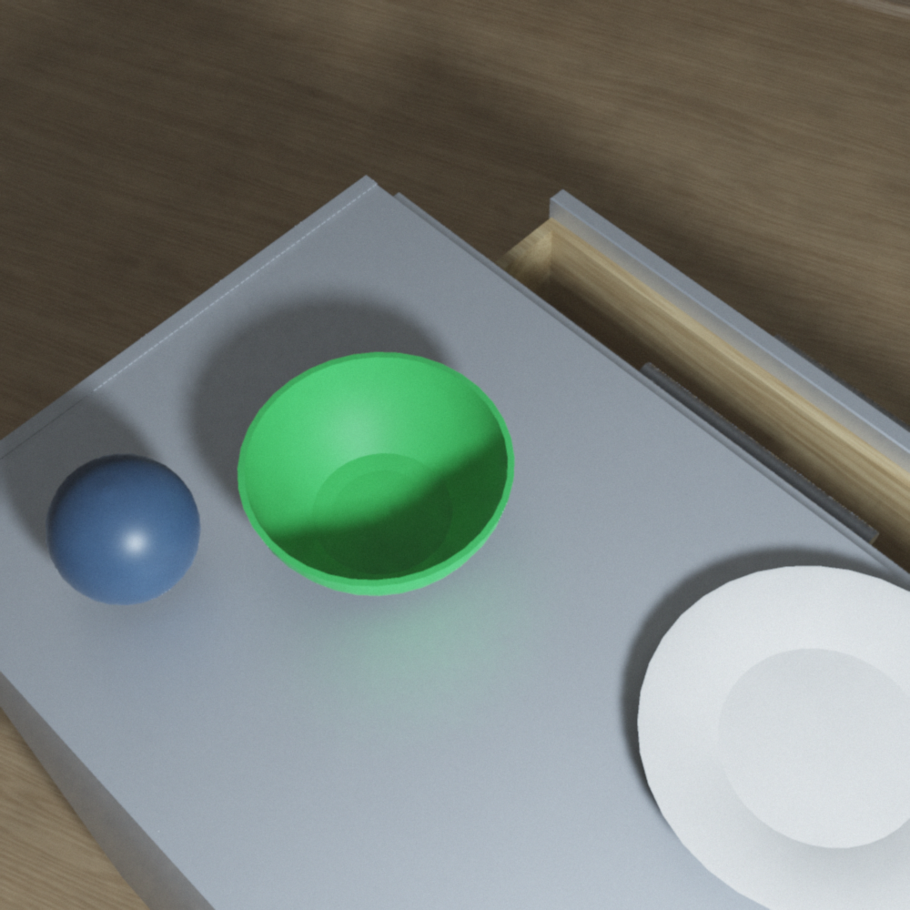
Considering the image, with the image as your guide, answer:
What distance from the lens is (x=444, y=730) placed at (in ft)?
2.08

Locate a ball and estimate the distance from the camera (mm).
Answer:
(123, 529), 621 mm

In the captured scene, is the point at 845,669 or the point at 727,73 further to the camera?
the point at 727,73

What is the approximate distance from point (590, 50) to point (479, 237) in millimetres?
301

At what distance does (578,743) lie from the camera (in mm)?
631

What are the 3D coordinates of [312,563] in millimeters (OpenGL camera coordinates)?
(-64, -49, -663)

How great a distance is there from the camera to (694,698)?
630mm

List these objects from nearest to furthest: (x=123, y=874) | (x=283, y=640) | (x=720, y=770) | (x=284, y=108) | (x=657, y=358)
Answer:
(x=720, y=770), (x=283, y=640), (x=657, y=358), (x=123, y=874), (x=284, y=108)

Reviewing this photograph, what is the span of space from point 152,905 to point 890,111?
3.641ft

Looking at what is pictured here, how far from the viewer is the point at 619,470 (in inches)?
27.76

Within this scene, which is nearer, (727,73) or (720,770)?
(720,770)

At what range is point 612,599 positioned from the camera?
2.191 feet

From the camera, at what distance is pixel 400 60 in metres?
1.64

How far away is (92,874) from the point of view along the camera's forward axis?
114.8 centimetres

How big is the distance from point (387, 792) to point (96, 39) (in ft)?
4.18

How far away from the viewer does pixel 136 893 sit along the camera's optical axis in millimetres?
1124

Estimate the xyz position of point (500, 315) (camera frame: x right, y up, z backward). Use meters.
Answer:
(0.023, 0.072, -0.758)

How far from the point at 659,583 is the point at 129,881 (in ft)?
1.93
